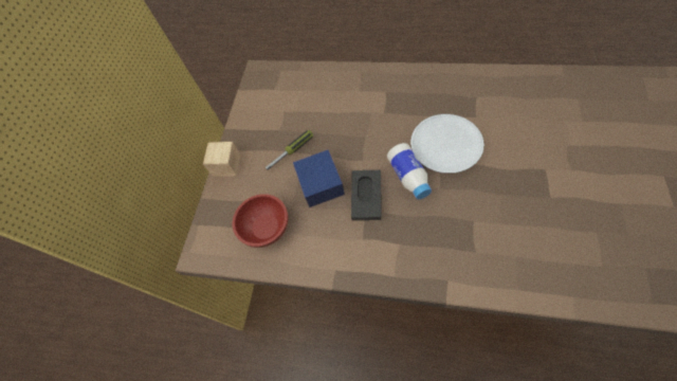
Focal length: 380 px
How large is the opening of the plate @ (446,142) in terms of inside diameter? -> 12.7cm
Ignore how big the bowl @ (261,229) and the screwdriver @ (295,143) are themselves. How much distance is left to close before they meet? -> 7.0cm
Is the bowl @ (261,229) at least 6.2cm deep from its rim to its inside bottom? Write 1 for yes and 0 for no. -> 0
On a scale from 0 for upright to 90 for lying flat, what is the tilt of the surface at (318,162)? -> 90 deg
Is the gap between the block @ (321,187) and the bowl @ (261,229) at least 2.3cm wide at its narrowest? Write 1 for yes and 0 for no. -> 1
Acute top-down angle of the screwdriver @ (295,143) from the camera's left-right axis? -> 43 deg
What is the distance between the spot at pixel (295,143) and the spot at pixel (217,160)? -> 15.2cm
